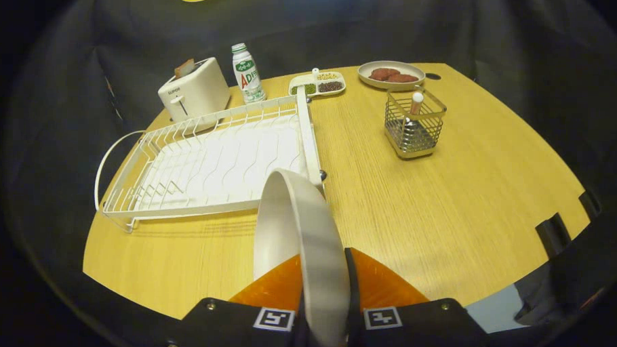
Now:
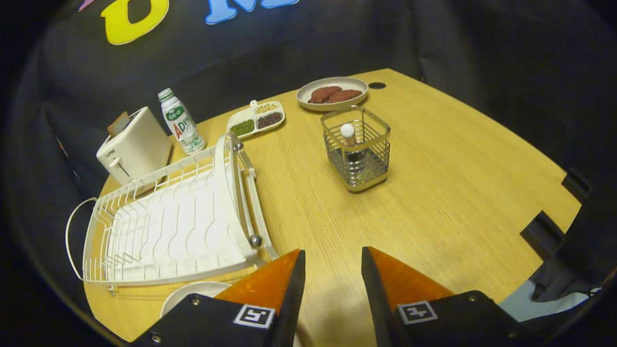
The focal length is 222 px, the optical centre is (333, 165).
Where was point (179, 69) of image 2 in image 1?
[247, 30]
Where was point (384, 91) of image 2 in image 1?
[438, 82]
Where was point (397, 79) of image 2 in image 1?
[452, 74]
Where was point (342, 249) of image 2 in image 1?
[385, 204]
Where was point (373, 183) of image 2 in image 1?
[421, 154]
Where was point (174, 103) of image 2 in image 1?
[246, 56]
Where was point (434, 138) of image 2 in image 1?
[478, 130]
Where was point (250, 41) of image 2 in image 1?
[320, 16]
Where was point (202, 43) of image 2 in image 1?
[273, 10]
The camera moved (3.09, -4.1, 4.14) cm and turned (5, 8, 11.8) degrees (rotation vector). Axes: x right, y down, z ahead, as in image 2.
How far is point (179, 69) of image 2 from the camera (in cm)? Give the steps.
Match in image 1: (247, 30)
Lens distortion: too large to triangulate
Depth: about 57.7 cm
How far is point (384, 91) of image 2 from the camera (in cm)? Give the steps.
Match in image 1: (438, 82)
Lens distortion: too large to triangulate
Depth: about 59.2 cm
